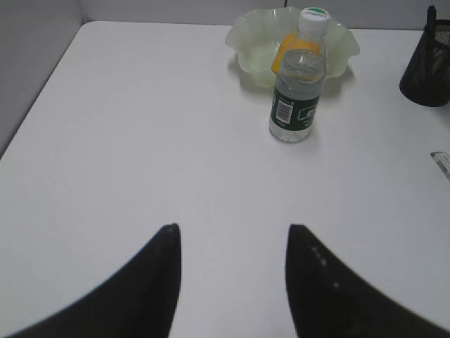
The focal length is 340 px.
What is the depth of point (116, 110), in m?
0.52
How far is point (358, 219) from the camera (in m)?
0.40
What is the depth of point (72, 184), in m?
0.42
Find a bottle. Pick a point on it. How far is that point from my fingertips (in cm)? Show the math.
Where the fingertips would meet: pixel (232, 259), depth: about 12.0 cm
Bottle: pixel (300, 77), depth: about 40.2 cm
Forward = object depth - fingertip depth = 40.2 - 12.0 = 28.2 cm
Right of the fingertips: about 8.5 cm
Down from the fingertips: about -12.8 cm
Total distance = sqrt(forward^2 + right^2 + down^2) = sqrt(28.2^2 + 8.5^2 + (-12.8)^2) = 32.1 cm
